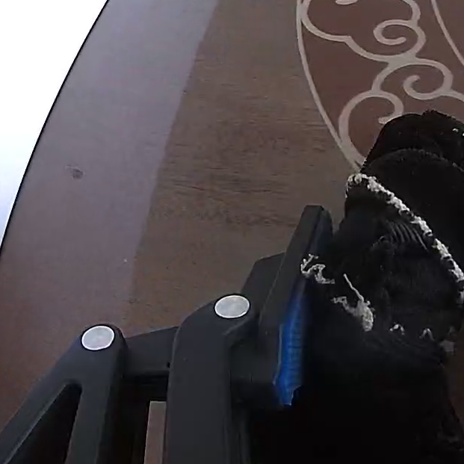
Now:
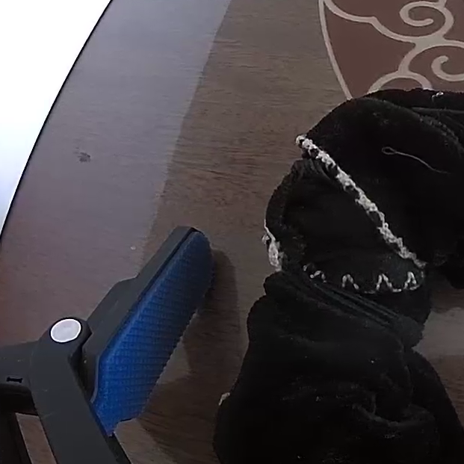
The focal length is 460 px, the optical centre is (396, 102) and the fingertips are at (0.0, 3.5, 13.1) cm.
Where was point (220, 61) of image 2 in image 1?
[201, 79]
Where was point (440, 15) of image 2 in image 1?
[413, 33]
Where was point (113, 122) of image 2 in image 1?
[103, 139]
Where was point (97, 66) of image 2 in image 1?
[86, 82]
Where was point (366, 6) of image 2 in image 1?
[341, 24]
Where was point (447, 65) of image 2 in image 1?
[418, 84]
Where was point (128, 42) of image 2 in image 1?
[115, 59]
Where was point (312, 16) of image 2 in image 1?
[290, 34]
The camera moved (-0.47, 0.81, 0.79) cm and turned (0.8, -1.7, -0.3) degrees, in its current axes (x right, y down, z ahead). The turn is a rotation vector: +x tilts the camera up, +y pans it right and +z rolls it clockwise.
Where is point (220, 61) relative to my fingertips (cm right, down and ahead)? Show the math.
Match in image 1: (201, 79)
Lens distortion: significant, but it mostly cancels in the depth
With the camera's turn undone = (201, 79) rotated by (-0.8, 1.7, 0.3) degrees = (217, 85)
Shift in y = 85 - 61 = 24 px
Pixels from centre = 85 - 102 = -17 px
Depth = (focal length * move down - pixels from centre * move ahead) / shift = (460 * 0.81 - (-17) * 0.79) / 24 = (372.6 - (-13.43)) / 24 = 386.03 / 24 = 16.1 cm
Right of the camera: about -6.5 cm
Down from the camera: about -1.5 cm
From the fingertips = (right, down, depth) - fingertips = (-6.5, -1.5, 16.1) - (0.0, 3.5, 13.1) = (-6.5, -5.0, 3.0) cm
Between the fingers? no
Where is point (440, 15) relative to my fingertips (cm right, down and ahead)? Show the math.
Match in image 1: (413, 33)
Lens distortion: small
With the camera's turn undone = (413, 33) rotated by (-0.8, 1.7, 0.3) degrees = (427, 40)
Shift in y = 40 - 15 = 25 px
Pixels from centre = 40 - 102 = -62 px
Depth = (focal length * move down - pixels from centre * move ahead) / shift = (460 * 0.81 - (-62) * 0.79) / 25 = (372.6 - (-48.98)) / 25 = 421.58 / 25 = 16.9 cm
Right of the camera = (x - centre x) * depth / focal length = (440 - 396) * 16.9 / 460 = 1.6 cm
Down from the camera = (y - centre y) * depth / focal length = (15 - 102) * 16.9 / 460 = -3.2 cm
From the fingertips = (right, down, depth) - fingertips = (1.6, -3.2, 16.9) - (0.0, 3.5, 13.1) = (1.6, -6.7, 3.8) cm
Between the fingers? no
